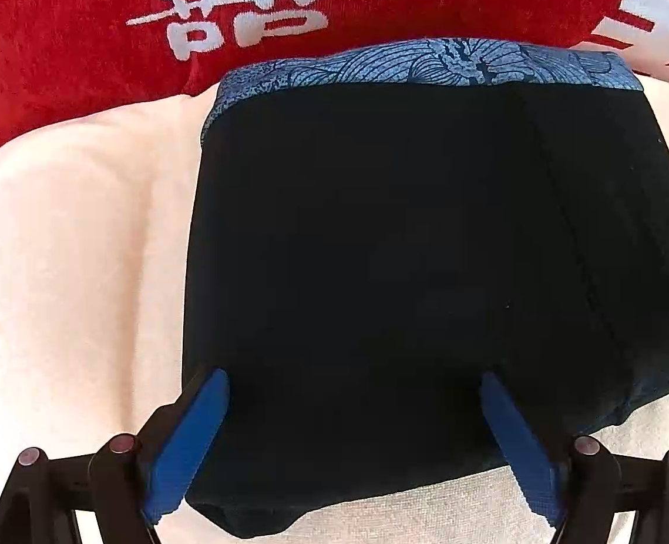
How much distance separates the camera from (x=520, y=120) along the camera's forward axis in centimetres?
13.1

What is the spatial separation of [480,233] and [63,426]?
0.917 ft

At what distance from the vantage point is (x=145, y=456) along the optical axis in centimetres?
6.5

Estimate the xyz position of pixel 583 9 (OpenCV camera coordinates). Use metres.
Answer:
(0.179, -0.193, 0.164)

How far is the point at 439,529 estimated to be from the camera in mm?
138

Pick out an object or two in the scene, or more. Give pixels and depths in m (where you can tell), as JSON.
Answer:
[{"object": "blue patterned waistband", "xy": [422, 64], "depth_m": 0.140}, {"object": "cream towel", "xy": [34, 293]}, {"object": "black pants", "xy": [410, 270], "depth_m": 0.116}]

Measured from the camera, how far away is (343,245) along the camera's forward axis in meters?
0.119

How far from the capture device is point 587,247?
0.371 ft

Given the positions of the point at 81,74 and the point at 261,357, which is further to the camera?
the point at 81,74

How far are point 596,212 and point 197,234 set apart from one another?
0.518ft

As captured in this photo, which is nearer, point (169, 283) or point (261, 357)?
point (261, 357)

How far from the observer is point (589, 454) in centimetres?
5.8

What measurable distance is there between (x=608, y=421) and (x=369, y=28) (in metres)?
0.261

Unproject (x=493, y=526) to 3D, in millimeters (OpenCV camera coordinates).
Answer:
(76, 126, 134)

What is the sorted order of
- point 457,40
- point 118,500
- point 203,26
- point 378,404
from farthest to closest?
point 203,26
point 457,40
point 378,404
point 118,500

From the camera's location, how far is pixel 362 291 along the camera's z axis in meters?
0.114

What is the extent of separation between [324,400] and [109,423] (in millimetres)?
181

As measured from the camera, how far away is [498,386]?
0.299ft
